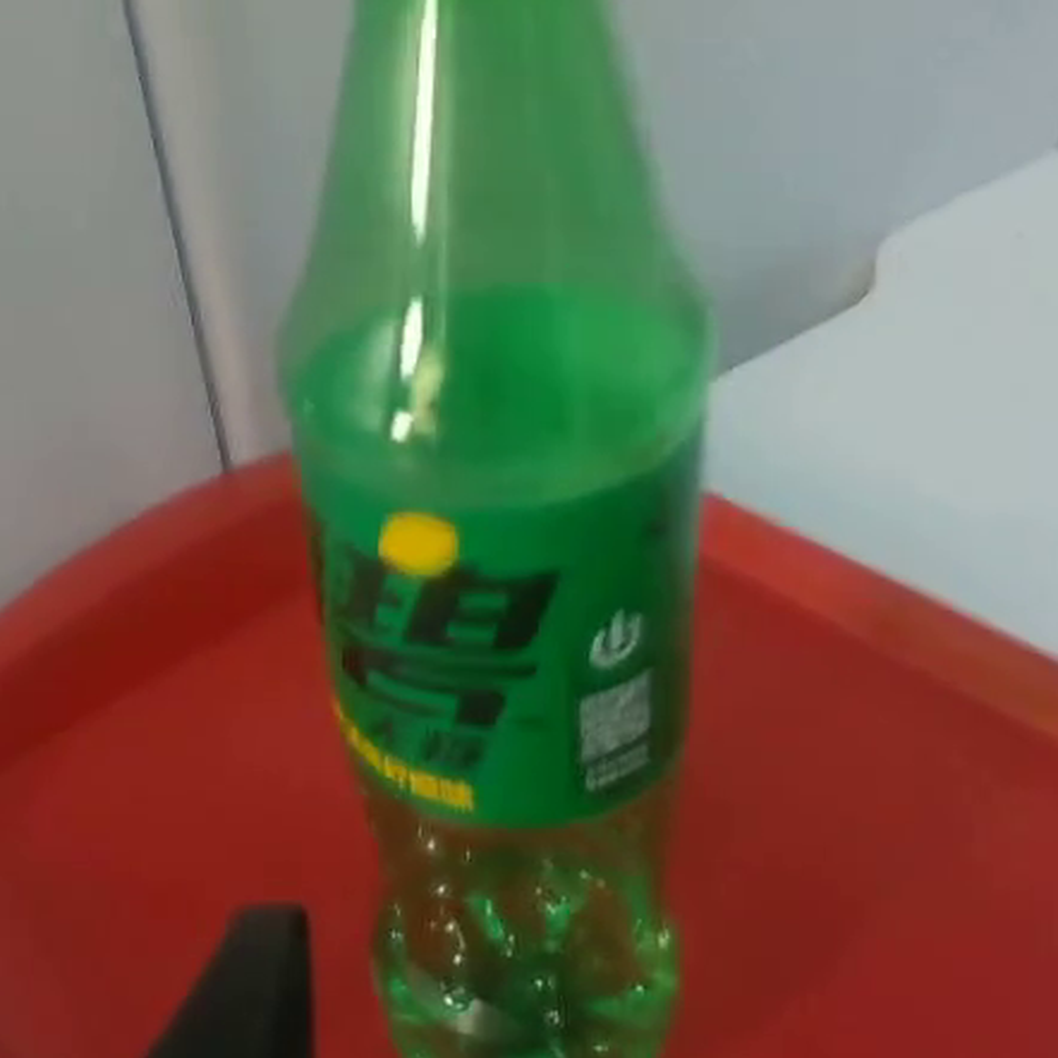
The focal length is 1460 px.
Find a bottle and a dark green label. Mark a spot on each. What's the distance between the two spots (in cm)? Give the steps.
Bottle: at (496, 348), depth ≈ 18.8 cm
Dark green label: at (508, 640), depth ≈ 20.4 cm
Gap across the image ≈ 3.8 cm
Depth gap = 20.4 - 18.8 = 1.6 cm
Total distance = √(gap across the image² + depth gap²) = √(3.8² + 1.6²) = 4.1 cm
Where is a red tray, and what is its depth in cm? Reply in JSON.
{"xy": [118, 771], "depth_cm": 38.8}
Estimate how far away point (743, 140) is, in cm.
49.0
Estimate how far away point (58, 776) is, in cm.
38.9
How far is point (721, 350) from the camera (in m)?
0.54
